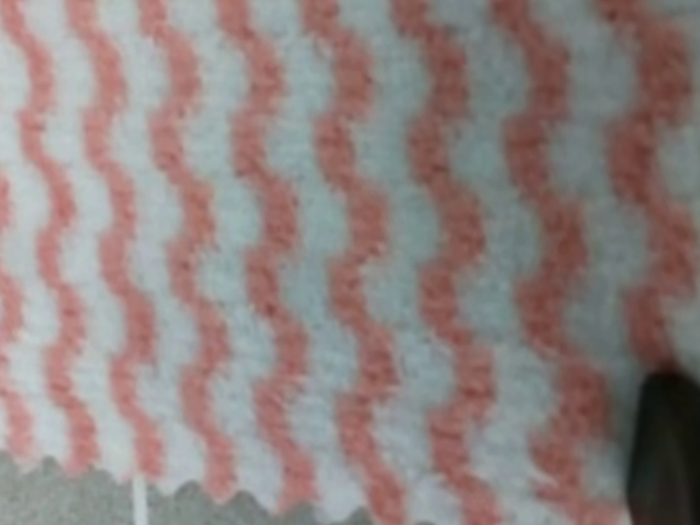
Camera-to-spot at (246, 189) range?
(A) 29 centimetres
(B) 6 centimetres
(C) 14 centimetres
C
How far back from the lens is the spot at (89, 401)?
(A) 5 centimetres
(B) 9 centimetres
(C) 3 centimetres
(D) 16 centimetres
D
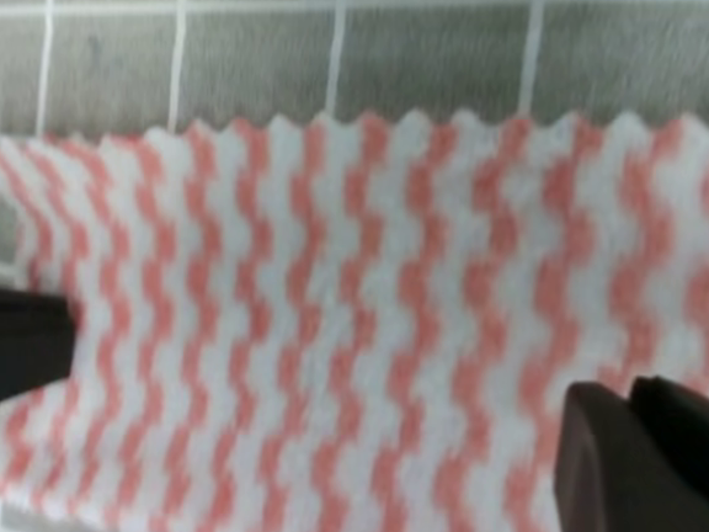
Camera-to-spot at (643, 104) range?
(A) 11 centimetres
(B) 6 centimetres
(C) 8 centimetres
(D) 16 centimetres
D
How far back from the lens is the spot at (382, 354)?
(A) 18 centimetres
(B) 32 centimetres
A
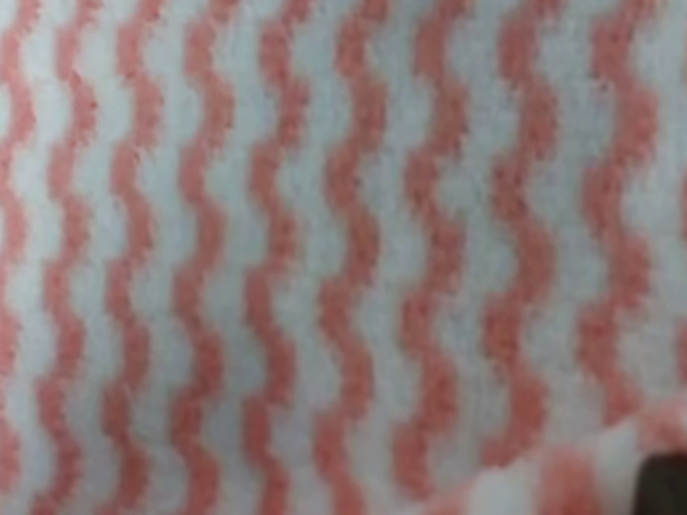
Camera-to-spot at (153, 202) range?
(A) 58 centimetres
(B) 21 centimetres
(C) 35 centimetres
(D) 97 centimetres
B
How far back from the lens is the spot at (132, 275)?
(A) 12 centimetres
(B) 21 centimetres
B
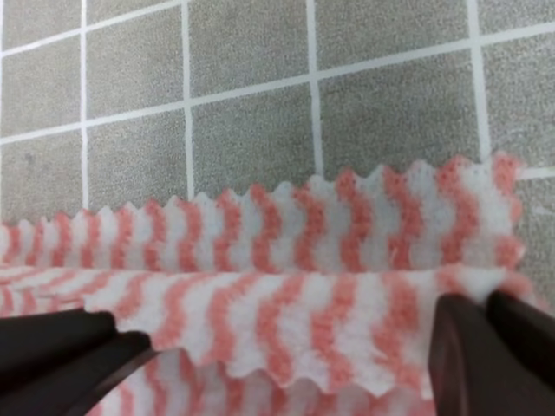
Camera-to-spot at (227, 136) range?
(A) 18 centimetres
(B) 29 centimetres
A
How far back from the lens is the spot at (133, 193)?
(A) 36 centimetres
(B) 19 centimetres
B
